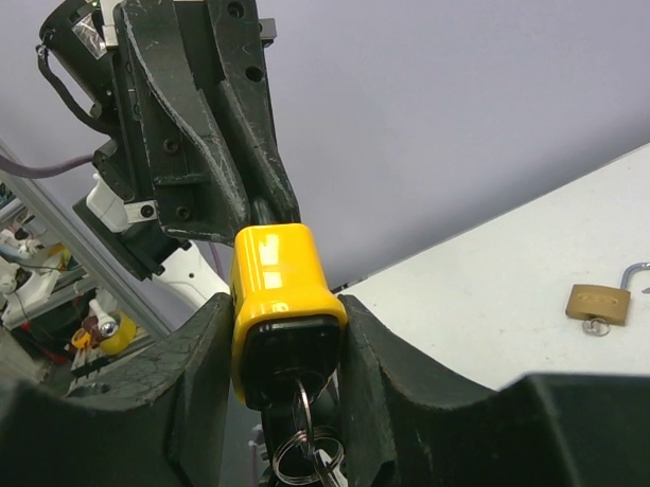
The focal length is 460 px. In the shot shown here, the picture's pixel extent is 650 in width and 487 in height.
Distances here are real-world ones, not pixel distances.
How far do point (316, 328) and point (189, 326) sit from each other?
3.0 centimetres

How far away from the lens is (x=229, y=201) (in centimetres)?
15.3

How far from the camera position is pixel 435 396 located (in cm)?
6.9

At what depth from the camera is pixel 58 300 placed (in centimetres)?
125.5

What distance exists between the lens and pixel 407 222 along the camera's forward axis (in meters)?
0.876

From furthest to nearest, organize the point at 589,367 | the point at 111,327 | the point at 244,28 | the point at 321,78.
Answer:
the point at 111,327 > the point at 321,78 > the point at 589,367 > the point at 244,28

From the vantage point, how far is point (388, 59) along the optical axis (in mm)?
701

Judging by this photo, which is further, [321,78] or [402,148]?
[402,148]

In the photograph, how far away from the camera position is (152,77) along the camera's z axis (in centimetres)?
17.5

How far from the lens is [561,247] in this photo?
74.2 centimetres

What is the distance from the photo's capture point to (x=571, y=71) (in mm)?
778

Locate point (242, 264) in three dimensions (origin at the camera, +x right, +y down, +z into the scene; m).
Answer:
(-0.022, 0.005, 0.120)

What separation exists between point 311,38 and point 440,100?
0.772ft

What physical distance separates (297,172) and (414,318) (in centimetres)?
30.6

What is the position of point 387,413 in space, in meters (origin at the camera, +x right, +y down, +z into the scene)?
(0.009, 0.026, 0.070)

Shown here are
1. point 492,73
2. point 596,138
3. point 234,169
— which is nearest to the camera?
point 234,169

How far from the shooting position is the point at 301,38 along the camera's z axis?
0.656m

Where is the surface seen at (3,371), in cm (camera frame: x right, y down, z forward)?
(-160.3, 63.8, 216.8)

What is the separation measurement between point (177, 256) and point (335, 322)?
1.598 feet

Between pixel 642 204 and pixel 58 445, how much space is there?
872mm

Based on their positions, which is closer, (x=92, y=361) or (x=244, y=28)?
(x=244, y=28)

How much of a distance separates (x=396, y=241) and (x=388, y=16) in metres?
0.399
